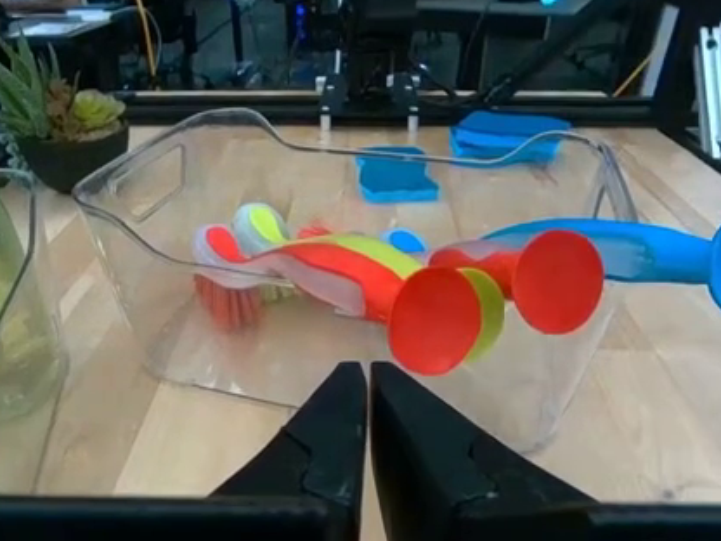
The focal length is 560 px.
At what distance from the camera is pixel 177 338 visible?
0.287 metres

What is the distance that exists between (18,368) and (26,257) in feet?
0.170

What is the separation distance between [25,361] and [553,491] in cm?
25.6

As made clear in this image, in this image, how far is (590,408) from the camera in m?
0.294

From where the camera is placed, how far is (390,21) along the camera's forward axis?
64.4 centimetres

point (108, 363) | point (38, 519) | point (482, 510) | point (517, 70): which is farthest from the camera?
point (517, 70)

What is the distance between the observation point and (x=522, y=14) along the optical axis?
1.233m

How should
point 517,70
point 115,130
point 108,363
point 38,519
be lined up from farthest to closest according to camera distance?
point 517,70 → point 115,130 → point 108,363 → point 38,519

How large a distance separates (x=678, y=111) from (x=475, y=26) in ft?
2.182

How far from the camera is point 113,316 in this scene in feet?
1.134

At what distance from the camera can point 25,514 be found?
0.110 ft

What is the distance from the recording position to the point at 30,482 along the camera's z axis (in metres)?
0.234

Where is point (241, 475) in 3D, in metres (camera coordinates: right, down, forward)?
(-0.014, 0.024, 0.063)

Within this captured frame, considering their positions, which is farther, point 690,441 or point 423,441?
point 690,441

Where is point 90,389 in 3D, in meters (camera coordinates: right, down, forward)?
(-0.145, 0.064, 0.288)

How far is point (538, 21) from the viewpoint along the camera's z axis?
123.6 cm

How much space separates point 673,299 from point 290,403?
26.8 cm

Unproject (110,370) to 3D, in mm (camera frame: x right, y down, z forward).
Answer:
(-140, 56, 301)

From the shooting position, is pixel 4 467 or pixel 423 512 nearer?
pixel 423 512

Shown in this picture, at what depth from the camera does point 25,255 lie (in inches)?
9.89

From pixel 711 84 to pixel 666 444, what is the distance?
0.524 m

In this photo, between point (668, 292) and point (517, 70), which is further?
point (517, 70)

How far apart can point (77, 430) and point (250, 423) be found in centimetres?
8.5
